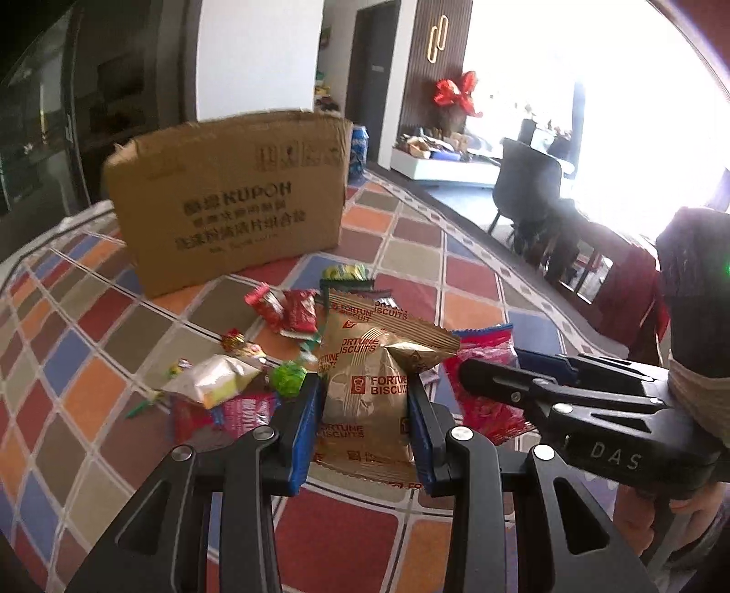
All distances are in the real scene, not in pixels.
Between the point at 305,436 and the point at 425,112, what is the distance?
9.460 feet

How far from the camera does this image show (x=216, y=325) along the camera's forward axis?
22.6 cm

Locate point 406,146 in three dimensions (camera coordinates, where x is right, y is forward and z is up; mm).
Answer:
(391, 2140, 1434)

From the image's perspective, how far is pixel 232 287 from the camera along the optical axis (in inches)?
10.28

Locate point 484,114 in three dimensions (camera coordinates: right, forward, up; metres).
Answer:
(1.162, 1.992, 1.858)

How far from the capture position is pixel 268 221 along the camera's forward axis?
0.253 meters

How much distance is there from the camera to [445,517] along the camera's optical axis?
13.0cm

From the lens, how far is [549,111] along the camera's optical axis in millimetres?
2452

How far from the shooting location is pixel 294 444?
0.075 m

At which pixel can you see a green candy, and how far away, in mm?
[288, 379], 176 mm

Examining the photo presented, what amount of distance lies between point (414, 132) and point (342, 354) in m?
2.759

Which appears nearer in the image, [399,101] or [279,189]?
[279,189]

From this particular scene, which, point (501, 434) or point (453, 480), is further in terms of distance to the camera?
point (501, 434)

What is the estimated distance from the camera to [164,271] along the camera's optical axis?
22.2 cm

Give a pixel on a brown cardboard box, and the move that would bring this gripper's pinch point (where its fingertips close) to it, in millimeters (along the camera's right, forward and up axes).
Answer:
[228, 201], offset (-117, 85, 131)

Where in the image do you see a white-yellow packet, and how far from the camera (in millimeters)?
[219,381], 154 millimeters

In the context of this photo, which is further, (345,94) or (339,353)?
(345,94)

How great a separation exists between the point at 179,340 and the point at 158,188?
0.132 metres

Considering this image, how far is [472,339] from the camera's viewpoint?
0.484 ft

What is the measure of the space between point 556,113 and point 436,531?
15.260 feet
